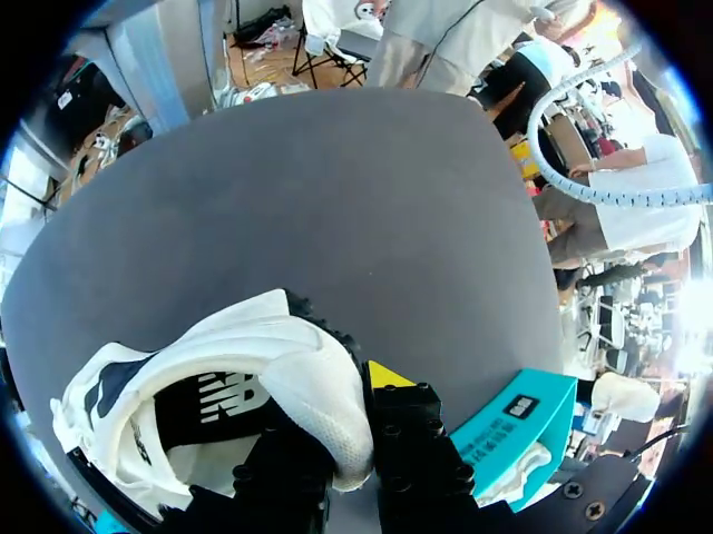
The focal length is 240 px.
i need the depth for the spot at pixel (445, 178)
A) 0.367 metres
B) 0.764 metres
A
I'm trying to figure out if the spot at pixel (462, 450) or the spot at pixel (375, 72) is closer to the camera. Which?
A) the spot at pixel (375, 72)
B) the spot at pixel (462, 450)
B
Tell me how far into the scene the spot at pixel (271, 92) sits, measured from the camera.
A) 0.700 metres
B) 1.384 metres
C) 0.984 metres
A
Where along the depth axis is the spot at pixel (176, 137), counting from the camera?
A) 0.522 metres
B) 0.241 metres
B
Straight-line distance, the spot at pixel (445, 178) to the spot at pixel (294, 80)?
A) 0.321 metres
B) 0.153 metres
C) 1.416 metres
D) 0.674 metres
C
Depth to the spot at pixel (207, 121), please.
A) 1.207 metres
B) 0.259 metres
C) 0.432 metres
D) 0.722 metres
B
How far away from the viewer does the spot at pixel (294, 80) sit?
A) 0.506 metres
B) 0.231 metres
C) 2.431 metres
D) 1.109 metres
D
